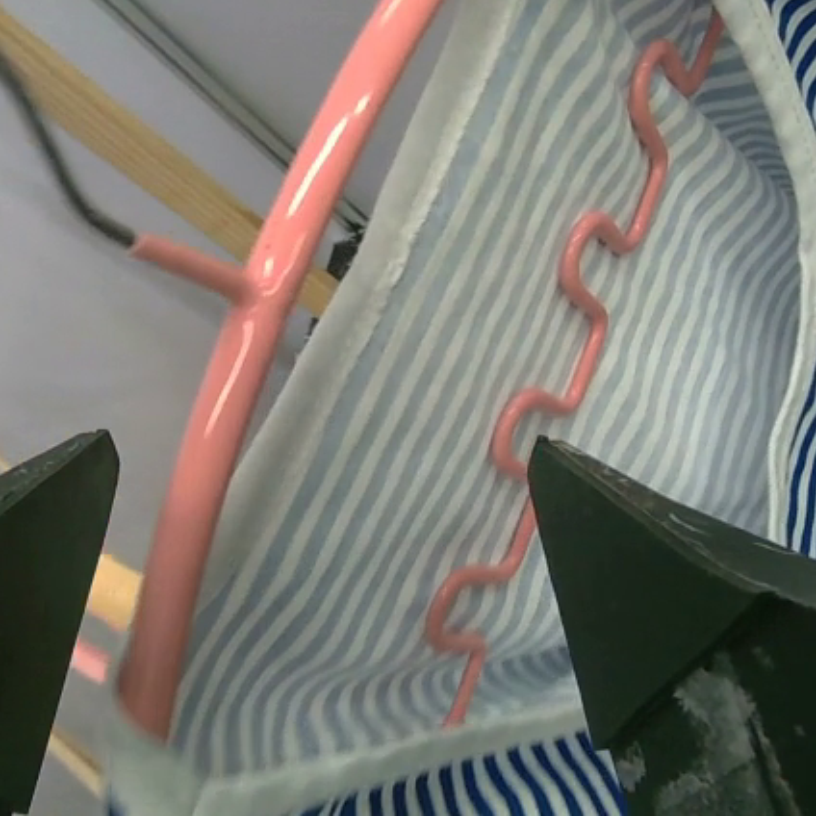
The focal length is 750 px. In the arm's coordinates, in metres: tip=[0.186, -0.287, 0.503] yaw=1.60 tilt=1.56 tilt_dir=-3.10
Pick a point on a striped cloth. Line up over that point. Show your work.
Striped cloth: pixel (765, 391)
Where the gripper would land: (333, 466)
Offset right in the picture ≈ 0.067 m
Offset up in the picture ≈ 0.062 m
Picture right, in the arm's axes = (cos(yaw), sin(yaw)) = (cos(1.60), sin(1.60)) = (-0.029, 1.000)
Picture up, in the arm's axes = (-sin(yaw), cos(yaw)) = (-1.000, -0.029)
Move = offset right * picture right + offset up * picture up = 0.067 * (-0.029, 1.000) + 0.062 * (-1.000, -0.029) = (-0.064, 0.065) m
Target = tip + move = (0.186, -0.287) + (-0.064, 0.065) = (0.122, -0.222) m
Distance to move = sqrt((-0.064)^2 + 0.065^2) = 0.091 m
Lined up to begin with (within 0.02 m)? 0.091 >= 0.02, so no
